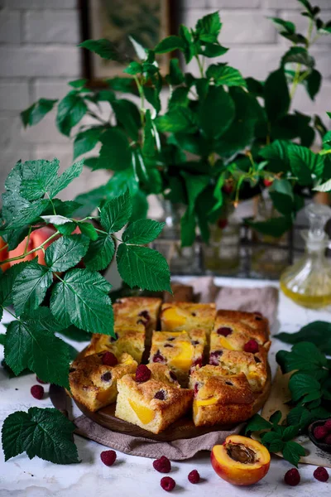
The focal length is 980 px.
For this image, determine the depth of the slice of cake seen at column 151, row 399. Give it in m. about 1.117 m
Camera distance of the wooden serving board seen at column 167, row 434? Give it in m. about 1.119 m
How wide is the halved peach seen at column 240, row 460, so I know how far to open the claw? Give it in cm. about 6.3 cm
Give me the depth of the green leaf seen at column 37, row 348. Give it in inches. about 42.8 in
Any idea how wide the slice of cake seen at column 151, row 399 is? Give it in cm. about 7.5 cm
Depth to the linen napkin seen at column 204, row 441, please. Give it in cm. about 111.1 cm
